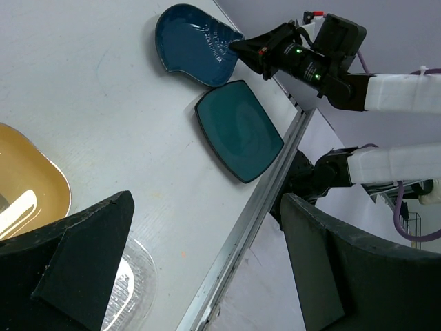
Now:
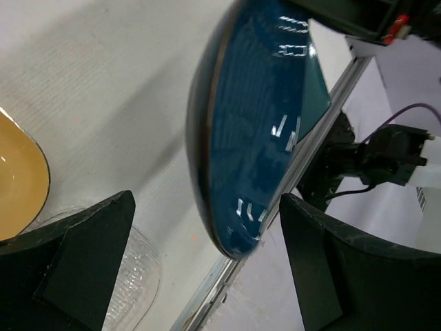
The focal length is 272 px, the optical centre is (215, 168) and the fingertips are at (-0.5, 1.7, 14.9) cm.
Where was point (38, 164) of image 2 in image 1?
[63, 189]
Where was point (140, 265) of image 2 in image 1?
[139, 276]
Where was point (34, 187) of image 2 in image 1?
[60, 204]
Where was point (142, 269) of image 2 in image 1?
[142, 280]
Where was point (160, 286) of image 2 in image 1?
[157, 296]
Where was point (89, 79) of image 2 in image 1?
[95, 137]
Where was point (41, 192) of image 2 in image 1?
[65, 206]
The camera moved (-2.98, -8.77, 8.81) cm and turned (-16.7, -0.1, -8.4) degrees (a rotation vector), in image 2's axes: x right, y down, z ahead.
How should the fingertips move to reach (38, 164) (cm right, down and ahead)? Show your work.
In image 1: (63, 189)
Lens distortion: small
Corrected for the turn = (63, 189) rotated by (16.7, 0.1, 8.4) degrees = (63, 86)
Disparity in y = 86 - 164 = -78 px
Pixels from centre = 86 - 168 = -82 px
Depth = (focal length * move down - pixels from centre * move ahead) / disparity = (272 * (-8.77) - (-82) * 8.81) / (-78) = (-2385.44 - (-722.42)) / (-78) = -1663.02 / (-78) = 21.3 cm
Right of the camera ≈ -14.0 cm
Down from the camera ≈ -0.3 cm
From the fingertips = (right, down, depth) - fingertips = (-14.0, -0.3, 21.3) - (-0.5, 1.7, 14.9) = (-13.5, -2.0, 6.4) cm
Would closing now pinch that exact spot? no
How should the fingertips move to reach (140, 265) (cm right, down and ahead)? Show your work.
In image 1: (139, 276)
Lens distortion: small
Corrected for the turn = (139, 276) rotated by (16.7, 0.1, 8.4) degrees = (136, 181)
Disparity in y = 181 - 265 = -84 px
Pixels from centre = 181 - 168 = 13 px
Depth = (focal length * move down - pixels from centre * move ahead) / disparity = (272 * (-8.77) - 13 * 8.81) / (-84) = (-2385.44 - 114.53) / (-84) = -2499.97 / (-84) = 29.8 cm
Right of the camera ≈ -8.3 cm
Down from the camera ≈ 10.8 cm
From the fingertips = (right, down, depth) - fingertips = (-8.3, 10.8, 29.8) - (-0.5, 1.7, 14.9) = (-7.8, 9.1, 14.9) cm
Would closing now pinch that exact spot? no
